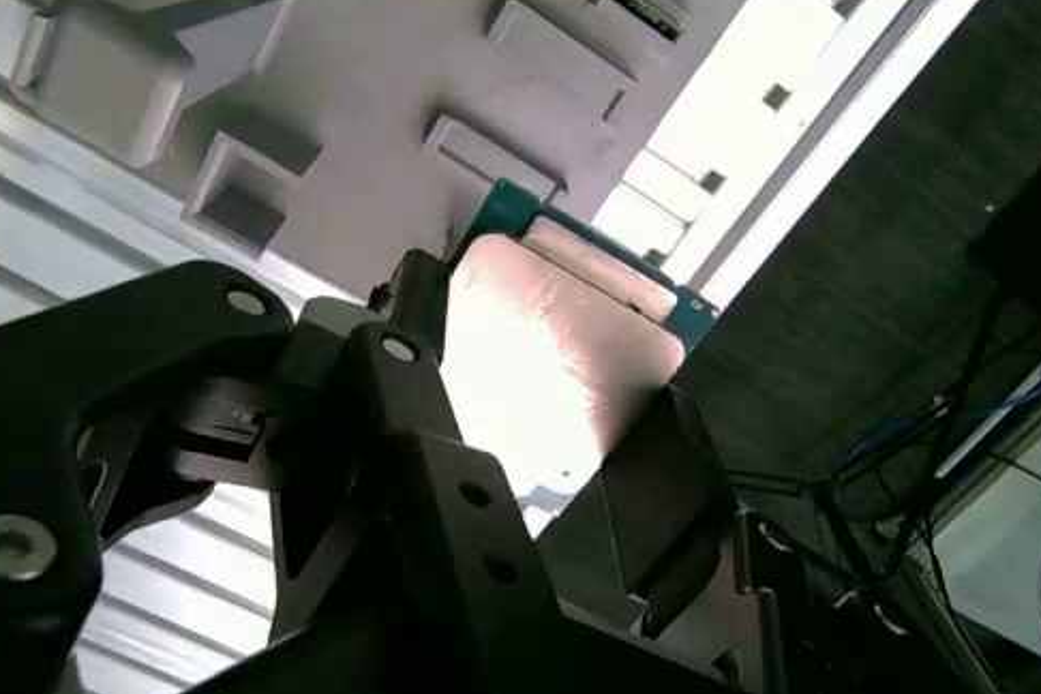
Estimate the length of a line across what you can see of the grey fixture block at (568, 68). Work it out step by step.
True size ≈ 5.3 cm
Opposite edges: (495, 18), (615, 100)
Apparent size = √((615 − 495)² + (100 − 18)²) = 145 px
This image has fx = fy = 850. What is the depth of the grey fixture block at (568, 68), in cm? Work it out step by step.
Depth = focal length × true size ÷ apparent size = 850 × 5.3 ÷ 145 = 31.1 cm
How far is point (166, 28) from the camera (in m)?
0.205
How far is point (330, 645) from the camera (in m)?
0.075
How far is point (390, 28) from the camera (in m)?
0.315
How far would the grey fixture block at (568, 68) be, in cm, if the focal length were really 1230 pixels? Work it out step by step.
Depth = focal length × true size ÷ apparent size = 1230 × 5.3 ÷ 145 = 45.0 cm
